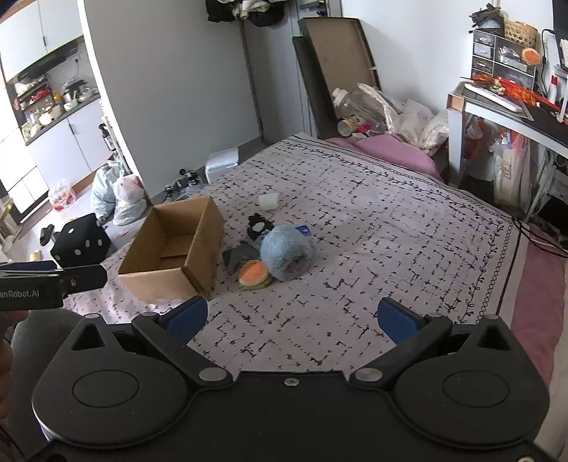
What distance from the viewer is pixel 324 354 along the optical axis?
0.344 m

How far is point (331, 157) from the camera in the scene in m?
0.699

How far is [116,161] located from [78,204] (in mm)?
720

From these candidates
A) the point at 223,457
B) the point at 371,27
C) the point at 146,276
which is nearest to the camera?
the point at 223,457

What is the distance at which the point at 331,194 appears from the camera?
59.7 centimetres

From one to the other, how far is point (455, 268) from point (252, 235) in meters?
0.395

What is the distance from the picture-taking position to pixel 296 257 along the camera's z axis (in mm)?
414

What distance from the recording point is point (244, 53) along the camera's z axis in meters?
1.405

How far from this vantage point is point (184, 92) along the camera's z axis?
4.237 feet

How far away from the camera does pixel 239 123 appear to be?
5.469 ft

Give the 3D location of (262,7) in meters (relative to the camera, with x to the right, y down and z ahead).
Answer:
(-0.142, -1.095, 0.928)

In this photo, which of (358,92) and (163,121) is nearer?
(358,92)

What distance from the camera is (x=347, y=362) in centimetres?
33.0

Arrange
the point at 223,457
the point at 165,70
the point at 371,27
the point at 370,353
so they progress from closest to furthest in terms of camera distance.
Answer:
the point at 223,457, the point at 370,353, the point at 371,27, the point at 165,70

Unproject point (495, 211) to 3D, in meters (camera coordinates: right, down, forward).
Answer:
(0.466, -0.052, 0.473)

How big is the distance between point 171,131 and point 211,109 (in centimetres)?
29.3

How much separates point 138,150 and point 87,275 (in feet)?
4.656

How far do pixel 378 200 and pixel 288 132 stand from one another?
1234 millimetres

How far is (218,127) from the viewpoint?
157.3 cm

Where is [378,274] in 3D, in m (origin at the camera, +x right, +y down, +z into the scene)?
(0.145, 0.065, 0.420)

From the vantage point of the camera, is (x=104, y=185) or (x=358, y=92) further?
(x=104, y=185)

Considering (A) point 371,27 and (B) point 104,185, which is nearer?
(A) point 371,27

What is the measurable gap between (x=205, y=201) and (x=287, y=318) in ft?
0.947
